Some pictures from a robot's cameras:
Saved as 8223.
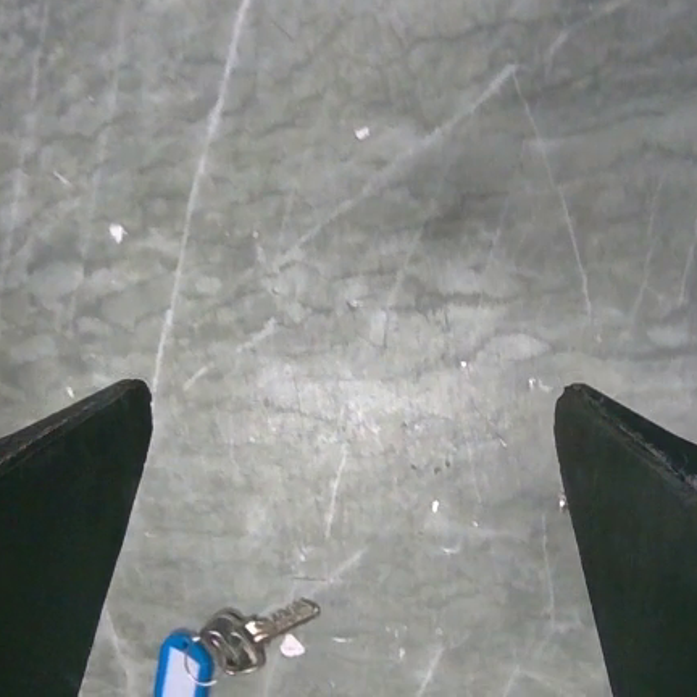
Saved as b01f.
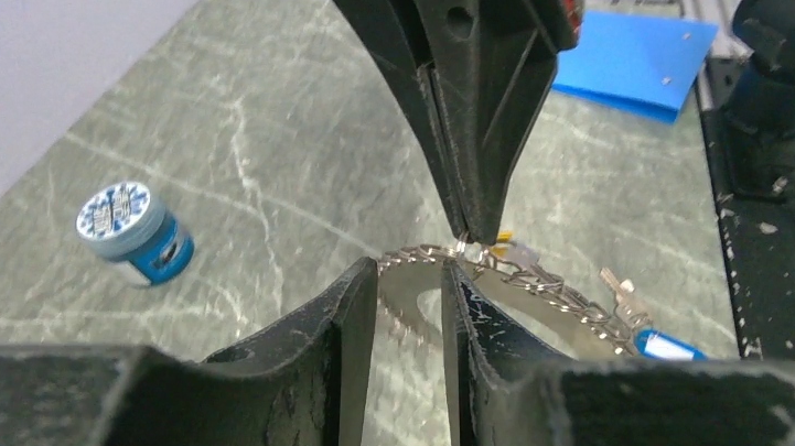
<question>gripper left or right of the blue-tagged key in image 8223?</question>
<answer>Right</answer>
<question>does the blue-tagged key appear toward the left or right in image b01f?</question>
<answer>Right</answer>
